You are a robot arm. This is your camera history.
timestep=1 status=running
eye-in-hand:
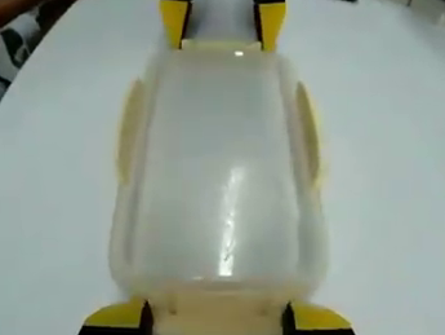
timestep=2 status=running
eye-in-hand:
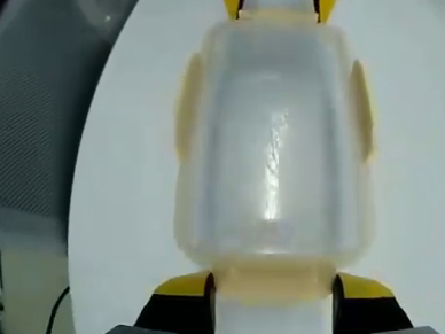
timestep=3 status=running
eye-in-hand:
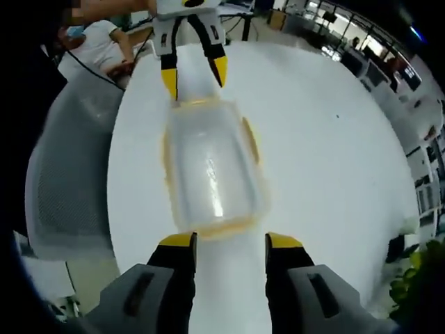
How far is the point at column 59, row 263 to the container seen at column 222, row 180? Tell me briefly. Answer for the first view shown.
10.4 cm
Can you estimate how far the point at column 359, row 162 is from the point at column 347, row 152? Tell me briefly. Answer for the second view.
1.5 cm or so.
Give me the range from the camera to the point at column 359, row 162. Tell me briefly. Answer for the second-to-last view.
18.6 cm.
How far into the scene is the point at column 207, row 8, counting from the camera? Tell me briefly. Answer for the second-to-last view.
Around 27.0 cm.
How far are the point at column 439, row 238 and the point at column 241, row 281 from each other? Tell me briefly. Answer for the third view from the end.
That's roughly 13.9 cm.
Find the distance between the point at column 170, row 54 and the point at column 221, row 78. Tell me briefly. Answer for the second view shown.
That's roughly 7.7 cm.
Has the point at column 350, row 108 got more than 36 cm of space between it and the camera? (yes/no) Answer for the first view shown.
no
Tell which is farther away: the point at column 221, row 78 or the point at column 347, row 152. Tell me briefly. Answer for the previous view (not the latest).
The point at column 221, row 78 is deeper.
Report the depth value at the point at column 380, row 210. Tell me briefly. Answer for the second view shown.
Around 17.1 cm.
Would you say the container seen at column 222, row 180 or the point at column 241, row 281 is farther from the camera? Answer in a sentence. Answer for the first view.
The container seen at column 222, row 180 is the farther one.
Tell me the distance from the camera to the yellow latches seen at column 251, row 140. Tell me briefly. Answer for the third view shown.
26.3 cm from the camera.
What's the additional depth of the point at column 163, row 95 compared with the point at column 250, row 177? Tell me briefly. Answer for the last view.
Looks like 6.4 cm.
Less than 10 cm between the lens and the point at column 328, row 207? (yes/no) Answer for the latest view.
no
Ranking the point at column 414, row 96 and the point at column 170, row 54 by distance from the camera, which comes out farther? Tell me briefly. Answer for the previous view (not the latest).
The point at column 170, row 54 is further away.
